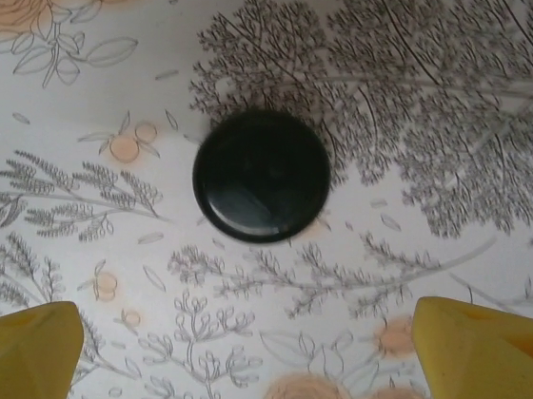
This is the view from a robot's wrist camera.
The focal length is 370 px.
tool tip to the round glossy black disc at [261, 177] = 0.050 metres
